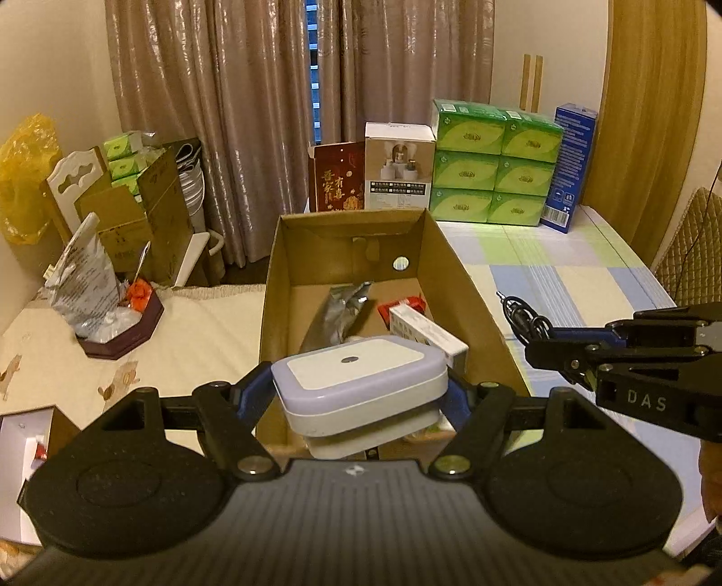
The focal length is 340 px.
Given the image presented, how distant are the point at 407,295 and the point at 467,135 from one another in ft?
1.060

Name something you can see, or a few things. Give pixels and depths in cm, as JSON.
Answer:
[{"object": "open cardboard box", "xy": [456, 275], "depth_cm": 37.6}, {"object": "silver pouch", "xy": [336, 315], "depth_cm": 39.7}, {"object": "small white carton", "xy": [427, 331], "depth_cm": 38.0}]

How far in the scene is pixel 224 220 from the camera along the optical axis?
1.629 meters

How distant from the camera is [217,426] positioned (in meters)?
0.074

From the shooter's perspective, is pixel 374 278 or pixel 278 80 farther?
pixel 278 80

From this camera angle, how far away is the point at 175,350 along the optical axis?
77.6cm

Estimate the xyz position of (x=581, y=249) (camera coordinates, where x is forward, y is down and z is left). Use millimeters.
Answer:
(618, -84, -502)

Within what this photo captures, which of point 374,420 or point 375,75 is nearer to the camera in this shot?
point 374,420

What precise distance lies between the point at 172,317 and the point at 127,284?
0.234 metres

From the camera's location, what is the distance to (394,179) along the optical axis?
0.626 meters

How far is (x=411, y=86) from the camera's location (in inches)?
51.32

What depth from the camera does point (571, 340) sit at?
16.2 cm

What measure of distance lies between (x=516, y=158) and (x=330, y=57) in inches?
40.63

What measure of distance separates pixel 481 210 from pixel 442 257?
0.317 metres

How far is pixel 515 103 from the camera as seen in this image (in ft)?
3.468

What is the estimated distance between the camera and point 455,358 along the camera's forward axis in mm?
339

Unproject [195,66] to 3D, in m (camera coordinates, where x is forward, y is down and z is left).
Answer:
(1.157, -1.002, 0.721)

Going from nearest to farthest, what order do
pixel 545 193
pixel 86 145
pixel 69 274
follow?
1. pixel 545 193
2. pixel 69 274
3. pixel 86 145
